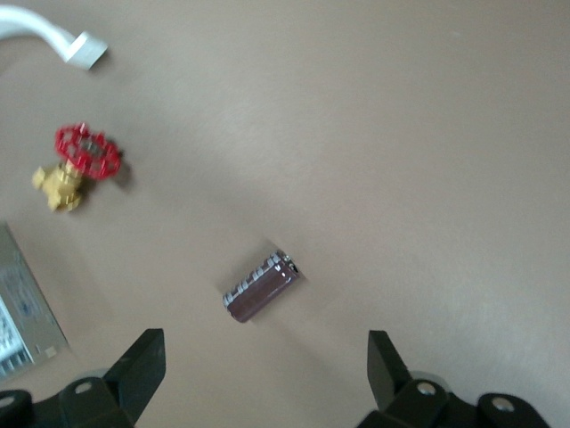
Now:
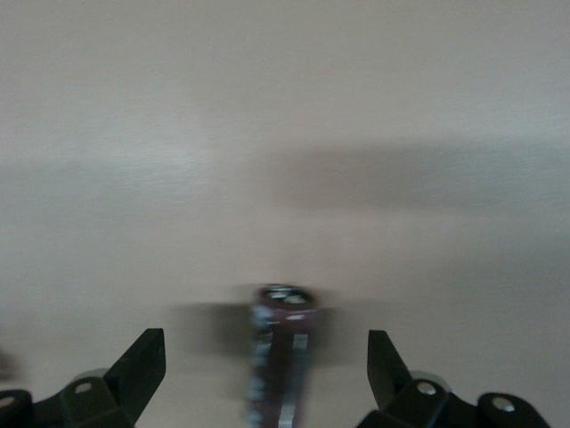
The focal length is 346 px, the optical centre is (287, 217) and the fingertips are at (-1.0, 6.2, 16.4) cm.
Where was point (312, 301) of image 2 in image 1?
[297, 272]
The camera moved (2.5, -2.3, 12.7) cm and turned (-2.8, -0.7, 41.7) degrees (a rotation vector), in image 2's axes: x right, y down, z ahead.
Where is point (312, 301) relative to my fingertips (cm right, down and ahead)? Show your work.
Match in image 1: (297, 272)
Lens distortion: small
With the camera's turn undone = (297, 272) rotated by (2.8, 0.7, -41.7) degrees = (329, 234)
Disparity in y = 234 - 301 = -67 px
Pixels from centre = 234 - 217 = 17 px
Depth = (focal length × move down - pixels from centre × move ahead) / disparity = (346 × (-2.3) - 17 × 12.7) / (-67) = (-795.8 - 215.9) / (-67) = -1011.7 / (-67) = 15.1 cm
Right of the camera = (x - centre x) × depth / focal length = (312 - 287) × 15.1 / 346 = 1.1 cm
Down from the camera = (y - centre y) × depth / focal length = (301 - 217) × 15.1 / 346 = 3.7 cm
From the fingertips = (right, down, depth) - fingertips = (1.1, 3.7, 15.1) - (-1.0, 6.2, 16.4) = (2.1, -2.5, -1.3) cm
Between the fingers? no
